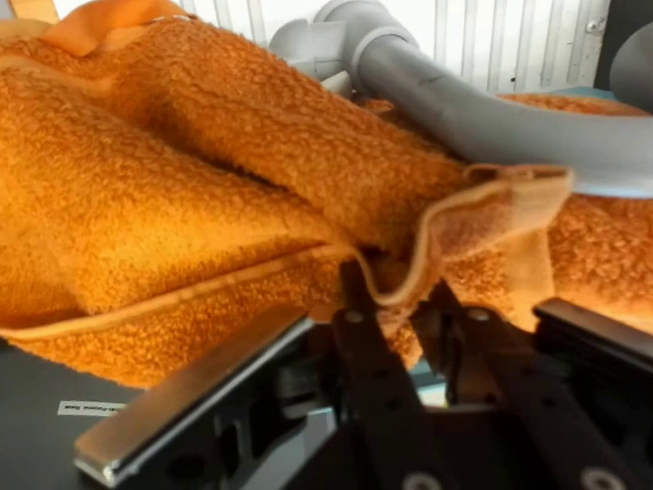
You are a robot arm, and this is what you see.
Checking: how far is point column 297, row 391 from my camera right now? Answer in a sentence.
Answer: Point column 297, row 391 sits 0.112m from the camera.
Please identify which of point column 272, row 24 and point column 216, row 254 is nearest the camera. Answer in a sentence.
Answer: In this photo, of point column 272, row 24 and point column 216, row 254, the one closer to the camera is point column 216, row 254.
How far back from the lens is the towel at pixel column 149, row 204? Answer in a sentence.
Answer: The towel at pixel column 149, row 204 lies at roughly 0.140m from the camera.
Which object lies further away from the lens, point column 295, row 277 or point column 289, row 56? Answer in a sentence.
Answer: Between point column 295, row 277 and point column 289, row 56, the one lying at greater depth is point column 289, row 56.
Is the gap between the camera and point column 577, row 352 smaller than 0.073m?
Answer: No.
